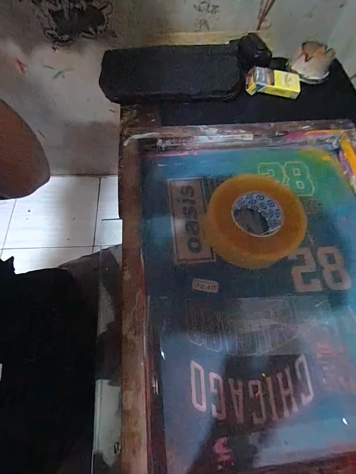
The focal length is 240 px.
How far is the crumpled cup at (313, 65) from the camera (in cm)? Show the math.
Opposite edges: (327, 46), (300, 80)
Actual size ≈ 10.2 cm
Size in the image = √((327 − 300)² + (80 − 46)²) = 43 px
Distance = focal length × actual size ÷ size in the image = 240 × 10.2 ÷ 43 = 56.9 cm
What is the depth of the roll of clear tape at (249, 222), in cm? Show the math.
Opposite edges: (203, 221), (307, 221)
Actual size ≈ 16.6 cm
Size in the image = 307 − 203 = 104 px
Distance = focal length × actual size ÷ size in the image = 240 × 16.6 ÷ 104 = 38.3 cm
